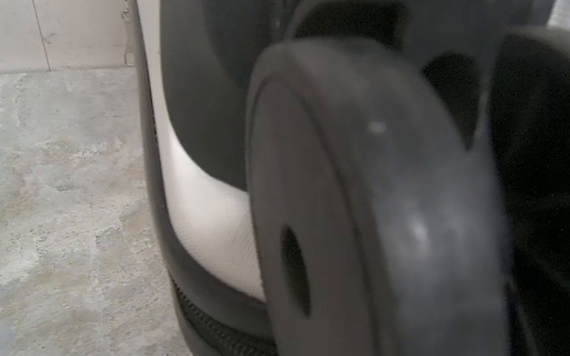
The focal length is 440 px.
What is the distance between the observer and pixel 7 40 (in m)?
0.48

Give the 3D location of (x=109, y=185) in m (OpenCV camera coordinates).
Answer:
(-0.134, 0.007, 0.348)

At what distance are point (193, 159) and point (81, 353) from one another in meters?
0.20

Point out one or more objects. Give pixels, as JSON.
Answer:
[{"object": "big black wheel", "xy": [380, 271]}]

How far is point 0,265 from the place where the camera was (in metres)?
0.28

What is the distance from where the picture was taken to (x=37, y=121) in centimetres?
40.4

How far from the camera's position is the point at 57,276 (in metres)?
0.28

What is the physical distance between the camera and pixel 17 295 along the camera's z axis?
0.27 meters

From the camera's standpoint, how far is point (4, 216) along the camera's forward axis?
1.031ft

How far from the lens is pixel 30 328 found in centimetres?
25.0

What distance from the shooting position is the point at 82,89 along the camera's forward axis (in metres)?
0.45

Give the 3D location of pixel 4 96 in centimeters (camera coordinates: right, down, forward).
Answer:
(-25.8, -6.9, 43.1)
